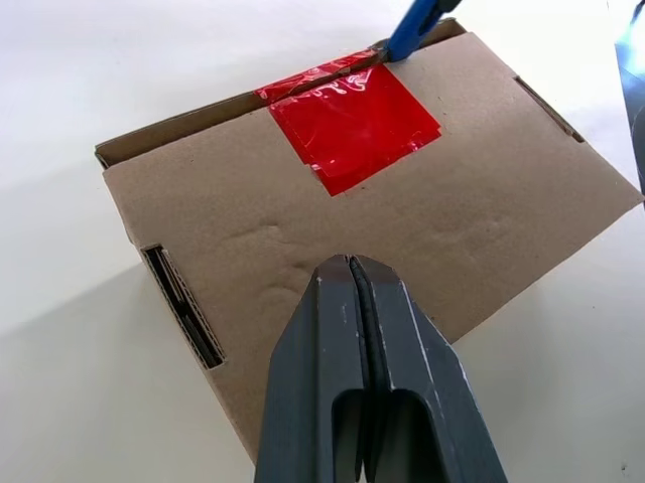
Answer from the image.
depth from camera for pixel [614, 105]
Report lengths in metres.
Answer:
Depth: 0.23 metres.
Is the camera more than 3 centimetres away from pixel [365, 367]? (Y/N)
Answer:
Y.
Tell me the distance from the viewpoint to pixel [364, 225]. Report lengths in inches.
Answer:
It's about 4 inches away.
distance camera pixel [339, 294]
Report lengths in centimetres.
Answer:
Maybe 8 centimetres.
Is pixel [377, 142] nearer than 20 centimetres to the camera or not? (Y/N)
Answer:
Y.
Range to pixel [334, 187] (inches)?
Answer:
5 inches.
